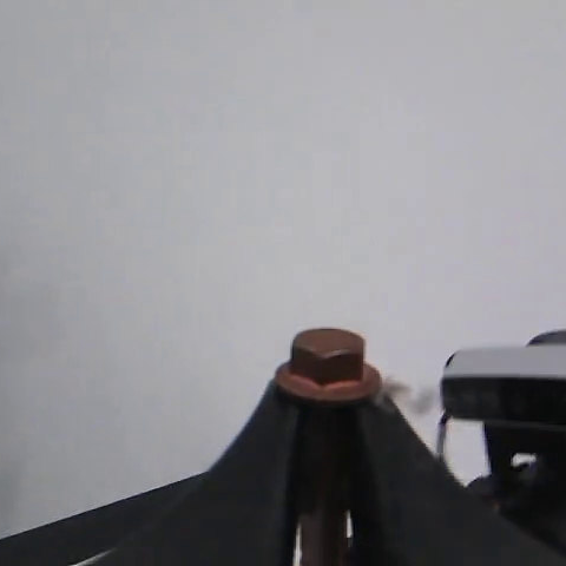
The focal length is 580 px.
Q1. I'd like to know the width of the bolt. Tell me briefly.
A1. About 1.4 cm across.

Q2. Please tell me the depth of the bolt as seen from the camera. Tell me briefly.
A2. It's roughly 10.7 cm from the lens.

